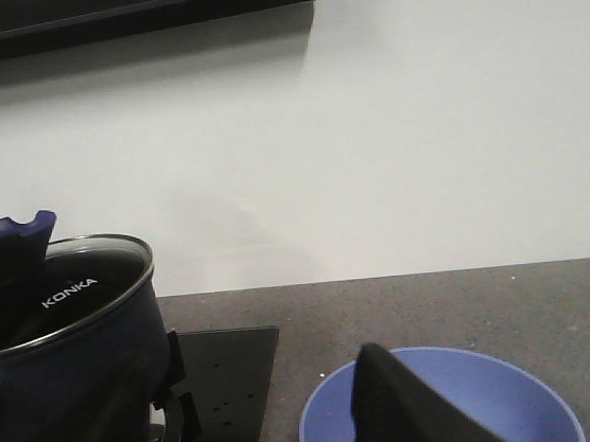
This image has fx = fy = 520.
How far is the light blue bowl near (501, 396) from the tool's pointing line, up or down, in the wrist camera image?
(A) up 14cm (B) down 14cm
B
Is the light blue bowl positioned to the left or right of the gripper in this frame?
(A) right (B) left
A
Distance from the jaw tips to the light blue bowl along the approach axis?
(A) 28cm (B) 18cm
B
